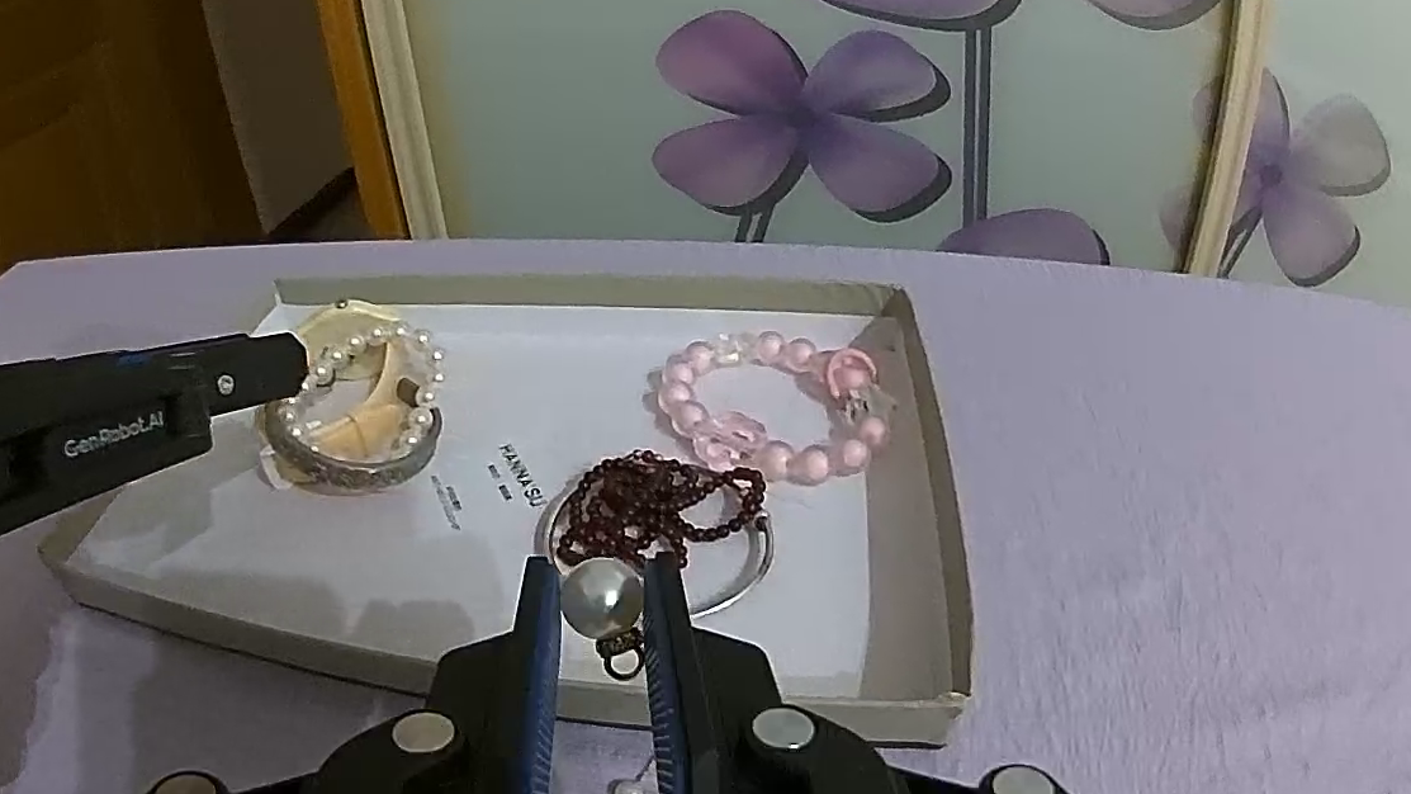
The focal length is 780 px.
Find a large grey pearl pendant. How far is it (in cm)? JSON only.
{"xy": [600, 592], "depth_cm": 11.9}
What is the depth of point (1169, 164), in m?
0.588
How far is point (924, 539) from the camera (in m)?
0.220
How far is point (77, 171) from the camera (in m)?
1.288
